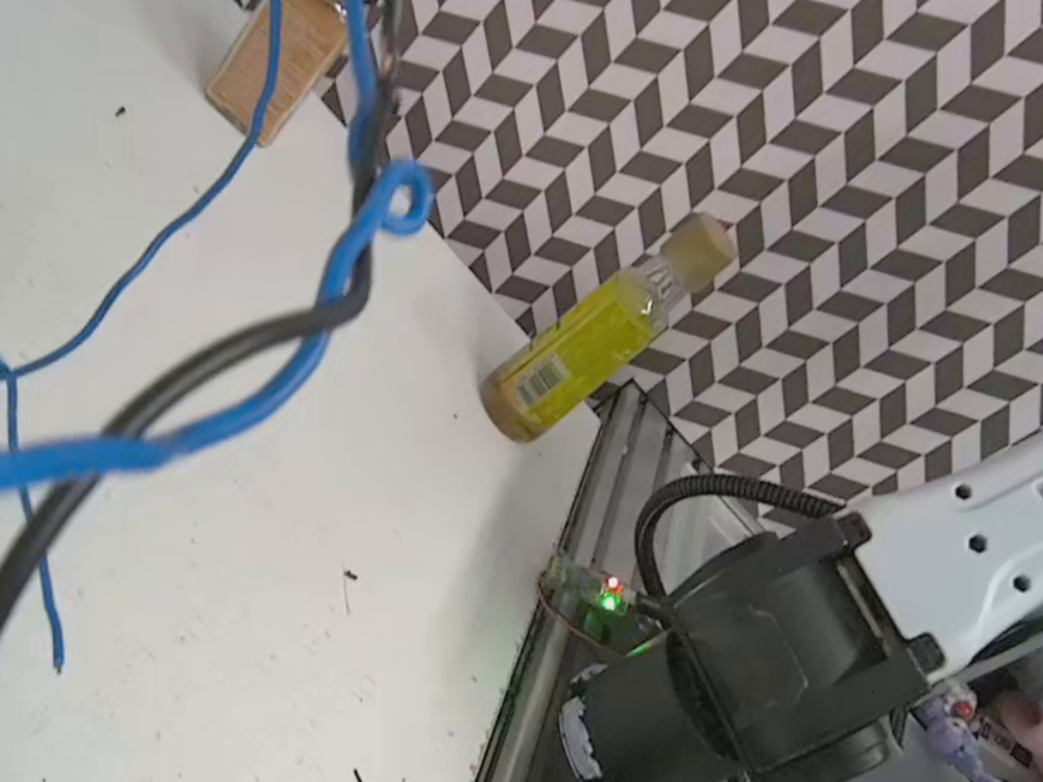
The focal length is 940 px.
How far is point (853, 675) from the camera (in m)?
0.33
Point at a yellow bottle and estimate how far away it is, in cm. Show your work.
Position in the image: (601, 335)
Opposite edges: (494, 421), (727, 232)
Size in pixels = sqrt((727 - 494)^2 + (421 - 232)^2) = 300 px
True size: about 15.1 cm
Distance from the camera = focal length * true size / size in pixels = 940 * 15.1 / 300 = 47.3 cm
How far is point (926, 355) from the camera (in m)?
0.60
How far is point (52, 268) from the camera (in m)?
0.37
